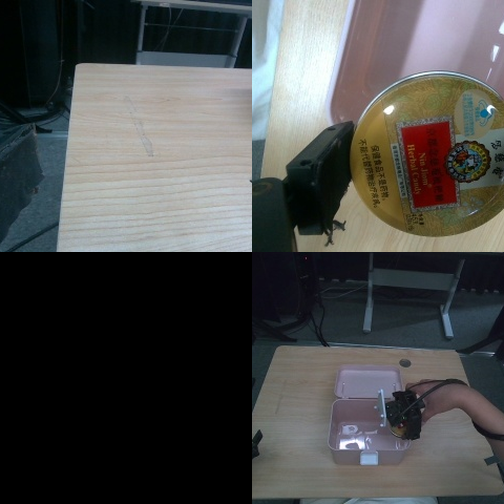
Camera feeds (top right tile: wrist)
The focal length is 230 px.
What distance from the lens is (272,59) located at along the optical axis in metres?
0.270

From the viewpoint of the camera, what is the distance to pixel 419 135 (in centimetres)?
8.0

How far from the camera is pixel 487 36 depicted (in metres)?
0.226

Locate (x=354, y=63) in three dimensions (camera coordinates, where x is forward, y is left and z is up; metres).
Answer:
(0.245, 0.024, 0.065)

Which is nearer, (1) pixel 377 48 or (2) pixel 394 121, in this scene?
(2) pixel 394 121

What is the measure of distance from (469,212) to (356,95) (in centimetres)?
19.2

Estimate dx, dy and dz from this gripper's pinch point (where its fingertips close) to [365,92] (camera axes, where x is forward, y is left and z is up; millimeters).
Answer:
(144, 38, 43)

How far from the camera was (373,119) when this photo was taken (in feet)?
0.270

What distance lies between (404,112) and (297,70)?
0.202 metres

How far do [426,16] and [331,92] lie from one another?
12.8cm

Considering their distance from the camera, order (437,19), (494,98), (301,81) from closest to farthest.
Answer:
(494,98)
(437,19)
(301,81)

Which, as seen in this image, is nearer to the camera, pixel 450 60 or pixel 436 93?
pixel 436 93

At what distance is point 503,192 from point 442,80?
5.0 centimetres

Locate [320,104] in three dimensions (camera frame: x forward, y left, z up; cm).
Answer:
(26.3, 6.1, 2.4)

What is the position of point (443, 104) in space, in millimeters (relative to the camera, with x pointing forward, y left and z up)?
(77, -23, 7)

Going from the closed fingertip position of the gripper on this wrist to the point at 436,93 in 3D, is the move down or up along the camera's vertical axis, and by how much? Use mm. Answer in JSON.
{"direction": "up", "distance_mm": 17}

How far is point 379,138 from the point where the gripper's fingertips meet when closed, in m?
0.036

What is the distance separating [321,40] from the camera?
241 mm

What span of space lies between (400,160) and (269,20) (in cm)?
23.8

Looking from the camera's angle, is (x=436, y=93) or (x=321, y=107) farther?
(x=321, y=107)

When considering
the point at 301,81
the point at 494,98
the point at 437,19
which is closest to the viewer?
the point at 494,98

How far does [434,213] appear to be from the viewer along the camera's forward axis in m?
0.088

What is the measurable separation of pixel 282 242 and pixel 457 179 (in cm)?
5.9

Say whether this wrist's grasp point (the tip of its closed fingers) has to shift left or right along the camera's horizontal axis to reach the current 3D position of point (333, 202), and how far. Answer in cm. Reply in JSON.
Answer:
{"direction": "left", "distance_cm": 4.0}

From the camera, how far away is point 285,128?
0.274 meters

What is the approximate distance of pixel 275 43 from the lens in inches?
10.36

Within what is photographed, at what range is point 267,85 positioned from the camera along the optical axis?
0.279m
